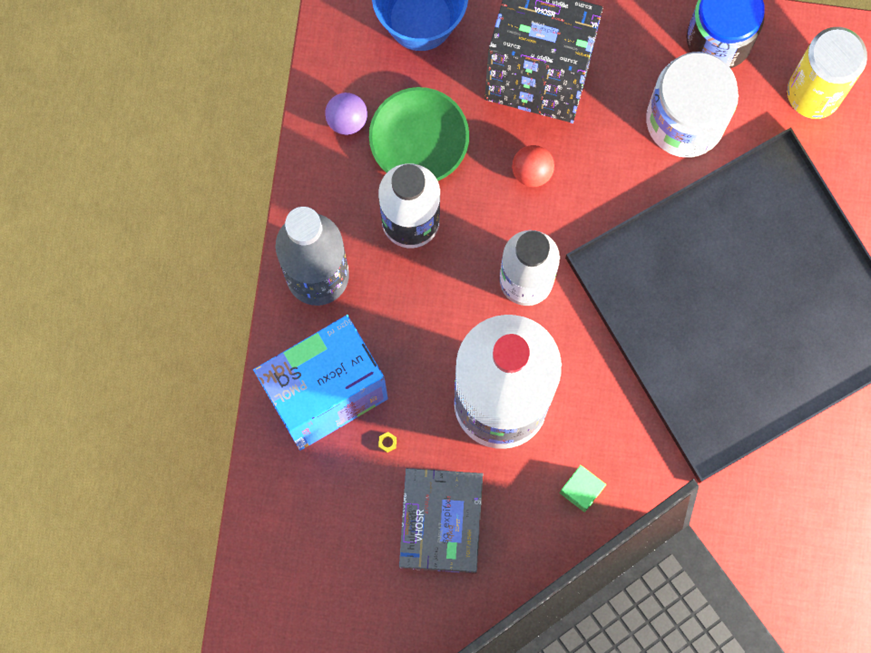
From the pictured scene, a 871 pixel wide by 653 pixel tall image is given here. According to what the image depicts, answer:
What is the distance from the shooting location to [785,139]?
7.057ft

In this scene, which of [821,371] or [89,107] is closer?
[821,371]

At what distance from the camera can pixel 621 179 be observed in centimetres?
214.8

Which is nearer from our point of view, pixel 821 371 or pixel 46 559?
pixel 821 371

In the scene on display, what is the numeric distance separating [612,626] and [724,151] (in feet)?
1.526

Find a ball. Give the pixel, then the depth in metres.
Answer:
[346, 113], 2.118 metres

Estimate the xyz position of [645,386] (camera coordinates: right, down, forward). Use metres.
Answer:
(0.196, 0.056, 2.096)

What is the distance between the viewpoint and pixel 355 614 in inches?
81.93

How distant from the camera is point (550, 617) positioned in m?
1.996

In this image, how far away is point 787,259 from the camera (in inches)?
83.93

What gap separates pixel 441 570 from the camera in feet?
6.769

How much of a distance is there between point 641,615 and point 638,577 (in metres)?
0.035

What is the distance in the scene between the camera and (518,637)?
197.1 centimetres

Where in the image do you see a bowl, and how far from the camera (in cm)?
[419, 131], 215.1 cm

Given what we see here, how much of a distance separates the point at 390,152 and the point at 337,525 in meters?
0.359

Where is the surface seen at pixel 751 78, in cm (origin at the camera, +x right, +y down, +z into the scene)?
(30.4, -23.9, 216.4)

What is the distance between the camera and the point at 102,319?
2.943 m

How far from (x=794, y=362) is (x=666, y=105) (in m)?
0.277
